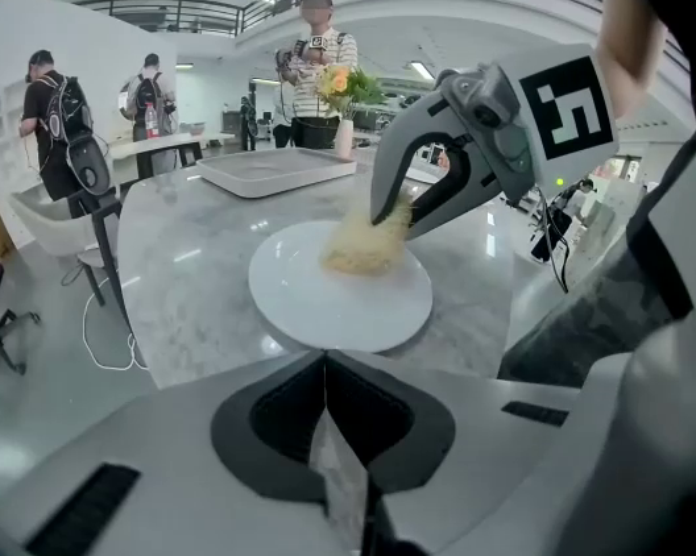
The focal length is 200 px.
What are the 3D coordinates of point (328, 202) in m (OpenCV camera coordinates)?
(-0.028, -0.118, 0.293)

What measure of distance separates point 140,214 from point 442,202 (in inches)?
14.49

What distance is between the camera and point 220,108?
2736mm

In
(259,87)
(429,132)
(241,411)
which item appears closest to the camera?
(241,411)

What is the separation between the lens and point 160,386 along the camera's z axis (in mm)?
77

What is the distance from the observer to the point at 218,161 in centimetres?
32.7

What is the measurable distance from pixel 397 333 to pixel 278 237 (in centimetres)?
14.0

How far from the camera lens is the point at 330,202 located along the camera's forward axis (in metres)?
0.294

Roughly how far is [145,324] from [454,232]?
1.253 ft

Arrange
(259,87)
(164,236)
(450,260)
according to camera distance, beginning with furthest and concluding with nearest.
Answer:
1. (259,87)
2. (450,260)
3. (164,236)

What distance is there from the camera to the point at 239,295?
136mm

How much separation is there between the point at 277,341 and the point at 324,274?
0.070 metres

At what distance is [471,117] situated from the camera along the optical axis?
0.321 feet

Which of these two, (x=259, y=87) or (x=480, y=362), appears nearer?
(x=480, y=362)

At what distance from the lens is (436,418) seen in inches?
2.07

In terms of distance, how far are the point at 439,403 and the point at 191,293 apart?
16.5cm

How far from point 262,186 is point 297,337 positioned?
237mm

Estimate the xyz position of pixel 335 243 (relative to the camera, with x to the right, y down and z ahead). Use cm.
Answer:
(-1.0, -2.9, 16.5)

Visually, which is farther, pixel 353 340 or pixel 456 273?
pixel 456 273

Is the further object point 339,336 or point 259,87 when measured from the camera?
point 259,87

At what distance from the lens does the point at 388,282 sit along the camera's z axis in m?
0.177

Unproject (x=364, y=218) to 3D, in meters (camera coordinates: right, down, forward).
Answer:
(0.015, -0.053, 0.172)

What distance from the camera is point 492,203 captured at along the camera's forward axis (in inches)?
20.88
